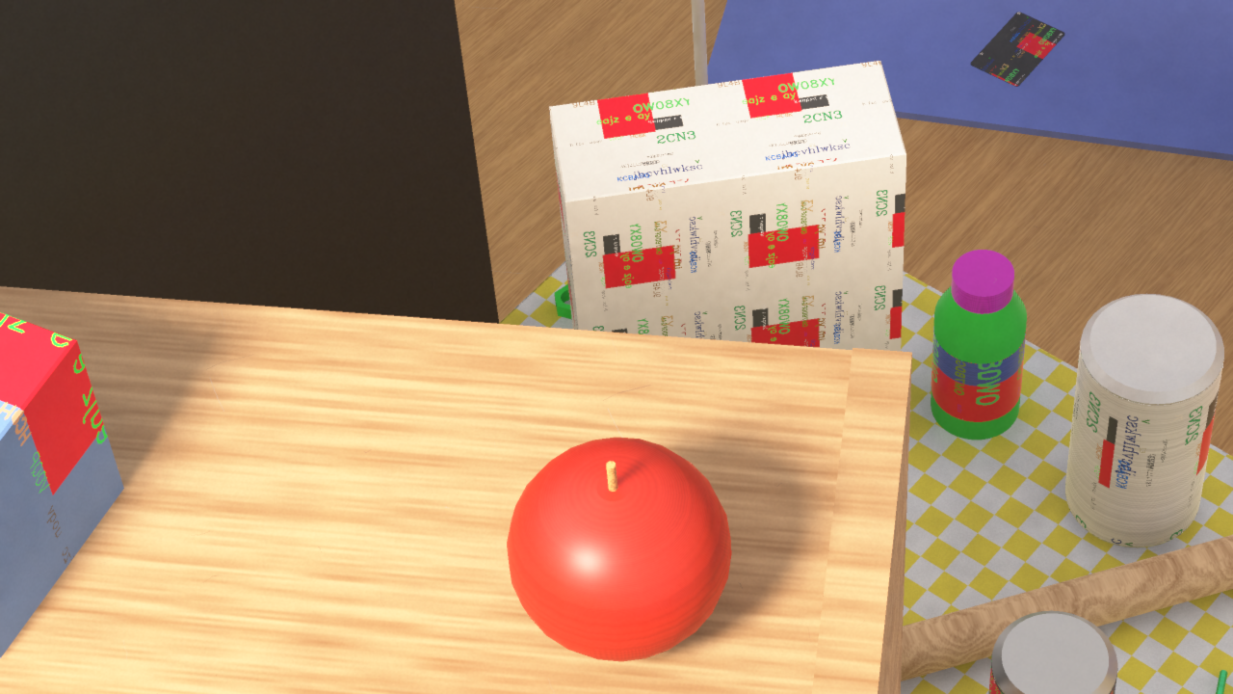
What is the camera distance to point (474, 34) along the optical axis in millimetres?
2824

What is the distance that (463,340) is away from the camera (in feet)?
2.86

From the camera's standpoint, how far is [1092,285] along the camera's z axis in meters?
2.58

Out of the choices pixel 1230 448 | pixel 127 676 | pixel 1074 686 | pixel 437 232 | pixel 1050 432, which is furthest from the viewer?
pixel 1230 448

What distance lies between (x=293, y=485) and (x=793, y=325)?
579 millimetres

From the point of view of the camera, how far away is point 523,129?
8.988 feet

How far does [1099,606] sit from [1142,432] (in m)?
0.09

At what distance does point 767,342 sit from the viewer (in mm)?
1399

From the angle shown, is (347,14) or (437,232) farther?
(437,232)

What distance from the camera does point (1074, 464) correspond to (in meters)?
1.40

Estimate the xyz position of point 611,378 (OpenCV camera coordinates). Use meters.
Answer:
(-0.002, 0.009, 0.861)

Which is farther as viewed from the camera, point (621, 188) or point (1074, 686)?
point (621, 188)

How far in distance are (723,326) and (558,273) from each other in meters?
0.19

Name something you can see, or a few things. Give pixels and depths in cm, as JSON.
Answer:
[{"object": "bottle", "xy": [978, 348], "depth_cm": 141.2}, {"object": "can", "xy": [1142, 419], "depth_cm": 133.8}]

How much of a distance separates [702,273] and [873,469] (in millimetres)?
525

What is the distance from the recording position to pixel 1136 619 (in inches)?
54.91

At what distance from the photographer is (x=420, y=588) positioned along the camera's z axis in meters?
0.82

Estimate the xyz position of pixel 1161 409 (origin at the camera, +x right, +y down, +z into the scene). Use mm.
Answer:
(250, 28, 1331)
